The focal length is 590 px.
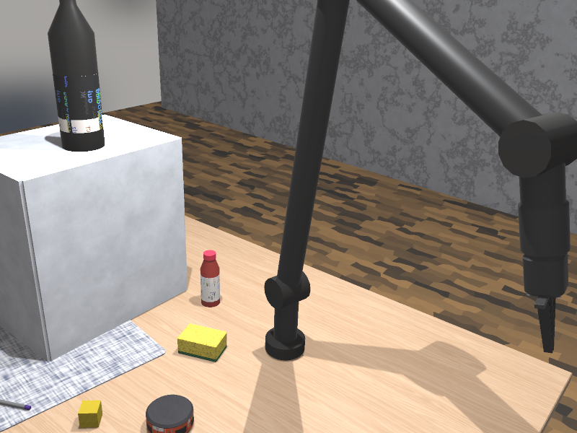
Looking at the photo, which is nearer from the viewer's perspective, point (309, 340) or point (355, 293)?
point (309, 340)

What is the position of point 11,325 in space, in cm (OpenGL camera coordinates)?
(-60.5, -23.7, -128.1)

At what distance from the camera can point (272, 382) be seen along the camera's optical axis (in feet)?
3.895

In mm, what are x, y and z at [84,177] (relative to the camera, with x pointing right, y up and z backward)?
(-403, 76, -1158)

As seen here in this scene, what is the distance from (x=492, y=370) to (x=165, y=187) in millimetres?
820

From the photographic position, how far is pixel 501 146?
0.688m

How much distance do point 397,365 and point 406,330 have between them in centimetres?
13.8

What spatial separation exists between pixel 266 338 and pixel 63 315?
1.395 feet

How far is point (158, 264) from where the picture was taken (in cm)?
138.7

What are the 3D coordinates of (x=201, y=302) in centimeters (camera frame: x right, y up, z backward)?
(-21.4, -21.2, -144.0)

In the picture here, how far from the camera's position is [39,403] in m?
1.105

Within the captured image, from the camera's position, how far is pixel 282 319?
123.0cm

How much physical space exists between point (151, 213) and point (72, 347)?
333 millimetres

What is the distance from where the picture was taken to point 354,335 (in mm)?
1346

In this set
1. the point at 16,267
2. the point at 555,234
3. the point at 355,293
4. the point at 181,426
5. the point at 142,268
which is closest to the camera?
the point at 555,234

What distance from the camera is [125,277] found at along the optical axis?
1.318 m

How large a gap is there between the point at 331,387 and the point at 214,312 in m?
0.366

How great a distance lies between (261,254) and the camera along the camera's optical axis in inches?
66.55

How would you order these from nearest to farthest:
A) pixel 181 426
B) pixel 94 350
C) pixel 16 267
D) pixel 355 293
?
1. pixel 181 426
2. pixel 16 267
3. pixel 94 350
4. pixel 355 293

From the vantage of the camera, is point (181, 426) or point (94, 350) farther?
point (94, 350)

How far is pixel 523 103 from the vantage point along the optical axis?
691mm

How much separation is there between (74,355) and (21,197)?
0.372 m

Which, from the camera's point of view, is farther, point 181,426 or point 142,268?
point 142,268
